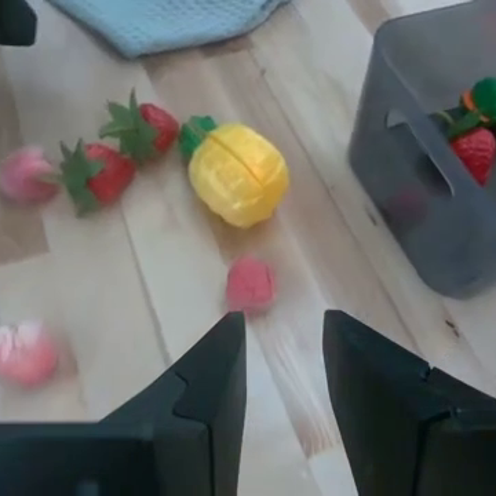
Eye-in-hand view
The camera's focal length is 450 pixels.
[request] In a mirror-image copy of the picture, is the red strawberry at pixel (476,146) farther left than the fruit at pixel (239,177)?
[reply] Yes.
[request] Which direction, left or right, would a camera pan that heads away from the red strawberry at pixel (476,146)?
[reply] Left.
